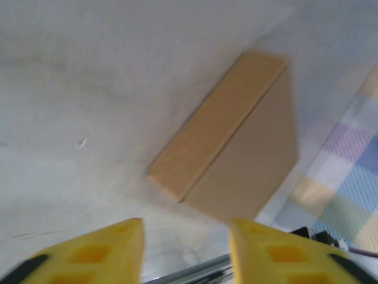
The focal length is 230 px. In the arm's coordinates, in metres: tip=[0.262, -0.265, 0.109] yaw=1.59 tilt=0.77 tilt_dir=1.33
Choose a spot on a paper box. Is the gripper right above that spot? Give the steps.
Paper box: at (230, 142)
Where the gripper would land: (88, 137)
Gap right in the image ≈ 0.088 m
Gap up in the image ≈ -0.024 m
Image right, in the arm's axes = (cos(yaw), sin(yaw)) = (cos(1.59), sin(1.59)) = (-0.019, 1.000)
Image up, in the arm's axes = (-sin(yaw), cos(yaw)) = (-1.000, -0.019)
Move = gap right × image right + gap up × image up = 0.088 × (-0.019, 1.000) + (-0.024) × (-1.000, -0.019) = (0.022, 0.088) m
Goal = tip + move = (0.262, -0.265) + (0.022, 0.088) = (0.284, -0.177) m
Distance to move = √(0.022² + 0.088²) = 0.091 m
Lined up (within 0.02 m)? 0.091 ≥ 0.02, so no
